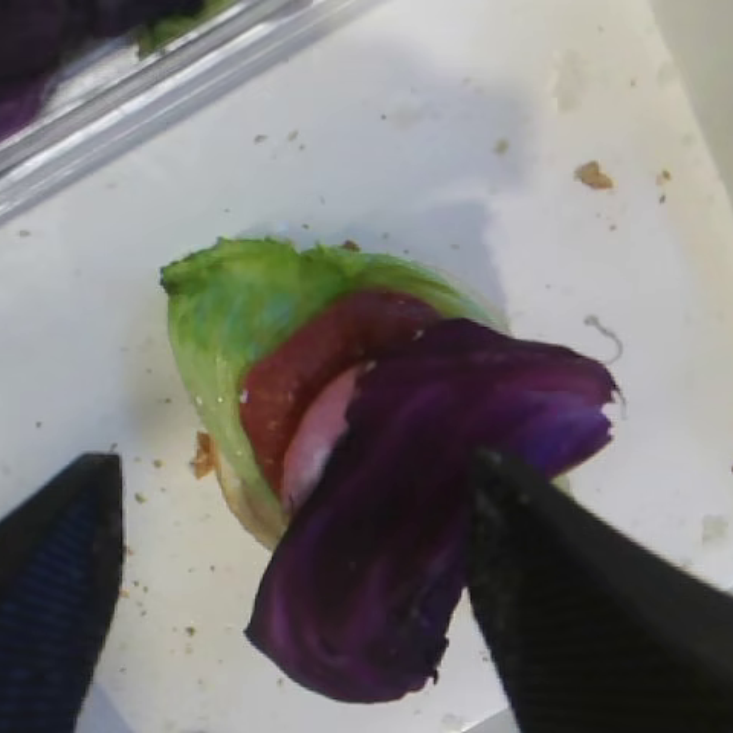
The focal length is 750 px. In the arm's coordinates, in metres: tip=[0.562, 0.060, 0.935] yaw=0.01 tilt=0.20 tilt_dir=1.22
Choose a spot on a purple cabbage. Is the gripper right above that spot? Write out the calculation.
Purple cabbage: at (365, 576)
Spot straight below the gripper: (274, 398)
Error right in the picture ~ 0.016 m
Error up in the picture ~ -0.028 m
Picture right, in the arm's axes = (cos(yaw), sin(yaw)) = (cos(0.01), sin(0.01)) = (1.000, 0.010)
Picture up, in the arm's axes = (-sin(yaw), cos(yaw)) = (-0.010, 1.000)
Move = error right * picture right + error up * picture up = 0.016 * (1.000, 0.010) + (-0.028) * (-0.010, 1.000) = (0.016, -0.028) m
Target = tip + move = (0.562, 0.060) + (0.016, -0.028) = (0.578, 0.032) m
Distance to move = sqrt(0.016**2 + (-0.028)**2) = 0.032 m
Lined up (within 0.02 m)? 0.032 >= 0.02, so no
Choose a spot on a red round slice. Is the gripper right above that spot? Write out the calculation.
Red round slice: at (368, 321)
Spot straight below the gripper: (274, 398)
Error right in the picture ~ 0.023 m
Error up in the picture ~ 0.018 m
Picture right, in the arm's axes = (cos(yaw), sin(yaw)) = (cos(0.01), sin(0.01)) = (1.000, 0.010)
Picture up, in the arm's axes = (-sin(yaw), cos(yaw)) = (-0.010, 1.000)
Move = error right * picture right + error up * picture up = 0.023 * (1.000, 0.010) + 0.018 * (-0.010, 1.000) = (0.023, 0.018) m
Target = tip + move = (0.562, 0.060) + (0.023, 0.018) = (0.585, 0.078) m
Distance to move = sqrt(0.023**2 + 0.018**2) = 0.029 m
Lined up (within 0.02 m)? 0.029 >= 0.02, so no
